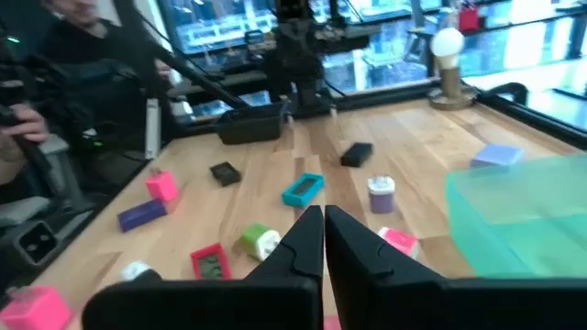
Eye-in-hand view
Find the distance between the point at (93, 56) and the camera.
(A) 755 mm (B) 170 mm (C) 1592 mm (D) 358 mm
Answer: (A) 755 mm
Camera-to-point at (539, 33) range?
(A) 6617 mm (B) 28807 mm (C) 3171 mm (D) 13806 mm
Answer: (C) 3171 mm
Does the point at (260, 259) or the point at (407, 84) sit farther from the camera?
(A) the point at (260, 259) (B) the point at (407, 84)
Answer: (B) the point at (407, 84)
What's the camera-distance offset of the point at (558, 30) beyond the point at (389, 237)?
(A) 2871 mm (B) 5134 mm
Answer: (A) 2871 mm
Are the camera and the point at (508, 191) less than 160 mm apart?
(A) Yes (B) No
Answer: (B) No
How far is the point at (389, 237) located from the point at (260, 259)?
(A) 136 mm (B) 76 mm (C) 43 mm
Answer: (A) 136 mm
